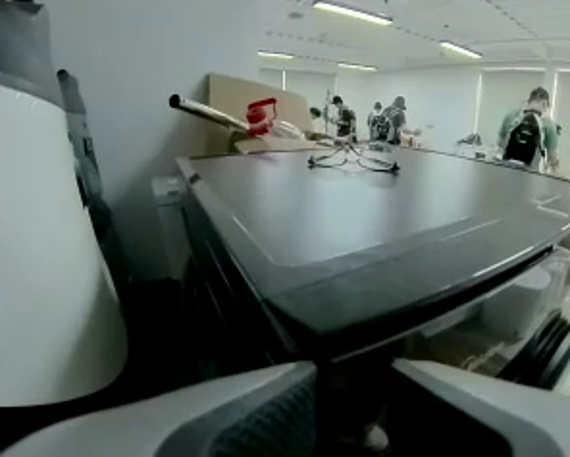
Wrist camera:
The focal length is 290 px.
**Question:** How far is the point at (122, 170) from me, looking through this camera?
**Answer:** 1.309 meters

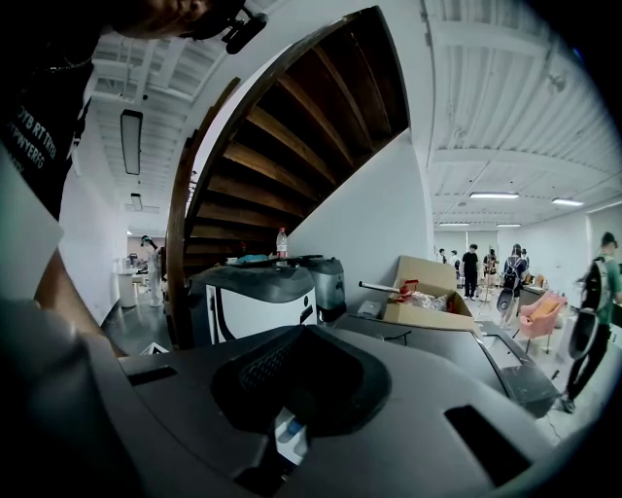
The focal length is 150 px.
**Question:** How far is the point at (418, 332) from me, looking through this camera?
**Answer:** 0.452 meters

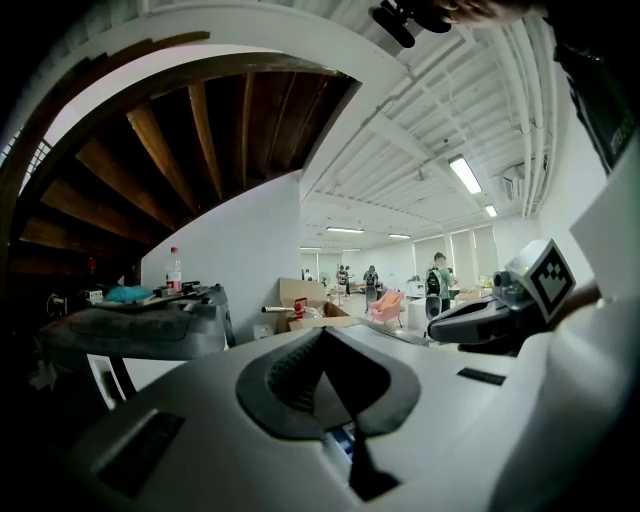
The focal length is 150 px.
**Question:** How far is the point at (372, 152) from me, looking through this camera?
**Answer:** 1.674 meters

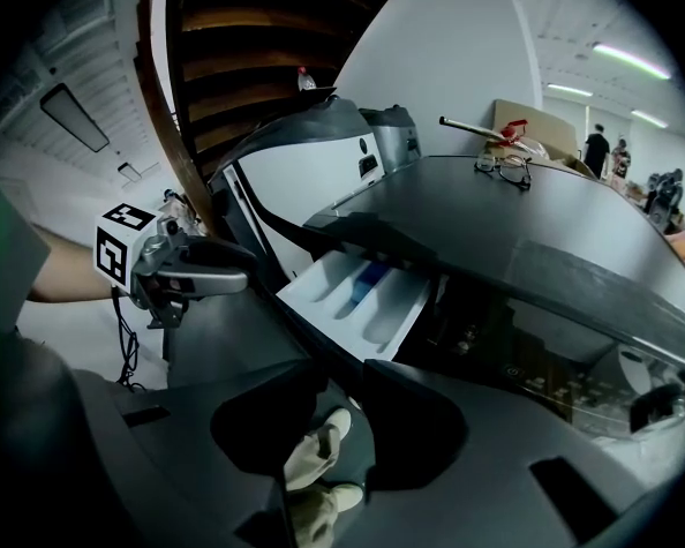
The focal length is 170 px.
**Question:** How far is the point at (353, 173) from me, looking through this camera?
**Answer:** 0.479 meters

